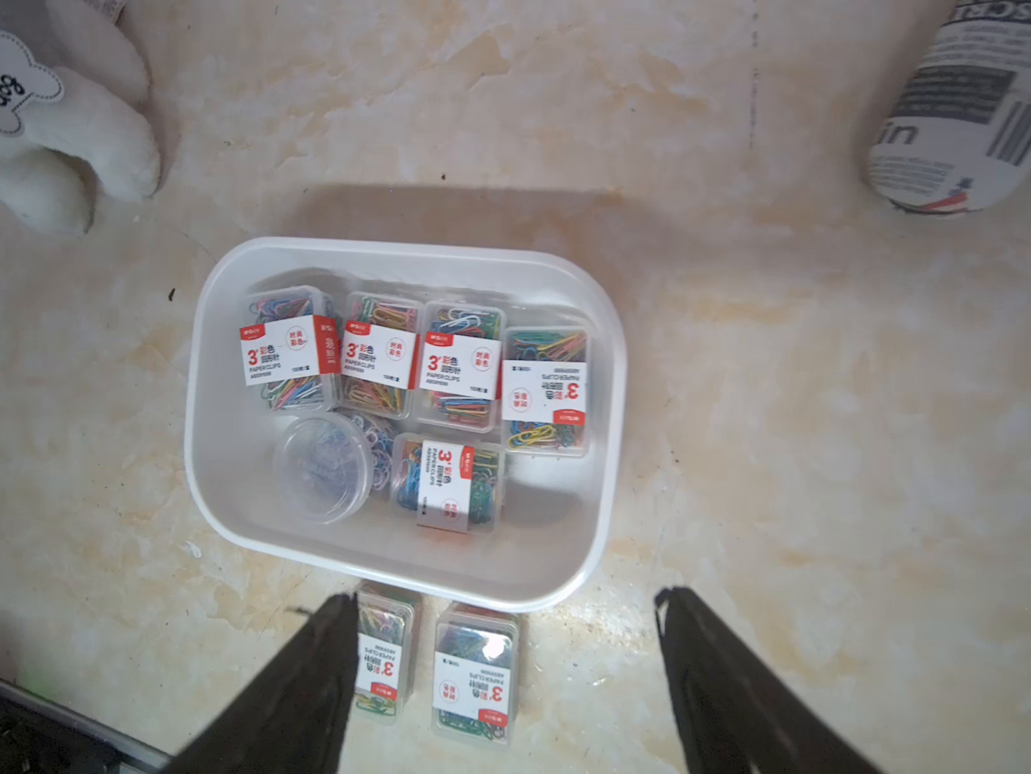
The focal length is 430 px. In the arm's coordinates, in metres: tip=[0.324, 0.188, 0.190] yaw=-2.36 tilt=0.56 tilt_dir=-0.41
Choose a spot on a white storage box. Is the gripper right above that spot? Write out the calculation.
White storage box: pixel (520, 584)
Where the gripper would land: (572, 485)
Gap right in the image ≈ -0.022 m
Gap up in the image ≈ -0.038 m
Image right, in the arm's axes = (cos(yaw), sin(yaw)) = (cos(-2.36), sin(-2.36)) = (-0.710, -0.704)
Image up, in the arm's axes = (-sin(yaw), cos(yaw)) = (0.704, -0.710)
Move = gap right · image right + gap up · image up = -0.022 · (-0.710, -0.704) + (-0.038) · (0.704, -0.710) = (-0.011, 0.042) m
Goal = tip + move = (0.324, 0.188) + (-0.011, 0.042) = (0.313, 0.230) m
Distance to move = √((-0.011)² + 0.042²) = 0.043 m
Lined up (within 0.02 m)? 0.043 ≥ 0.02, so no
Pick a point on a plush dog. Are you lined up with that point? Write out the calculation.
Plush dog: pixel (90, 124)
Where the gripper would land: (572, 485)
Gap right in the image ≈ -0.317 m
Gap up in the image ≈ 0.222 m
Image right, in the arm's axes = (cos(yaw), sin(yaw)) = (cos(-2.36), sin(-2.36)) = (-0.710, -0.704)
Image up, in the arm's axes = (-sin(yaw), cos(yaw)) = (0.704, -0.710)
Move = gap right · image right + gap up · image up = -0.317 · (-0.710, -0.704) + 0.222 · (0.704, -0.710) = (0.381, 0.066) m
Goal = tip + move = (0.324, 0.188) + (0.381, 0.066) = (0.705, 0.254) m
Distance to move = √(0.381² + 0.066²) = 0.387 m
Lined up (within 0.02 m)? 0.387 ≥ 0.02, so no
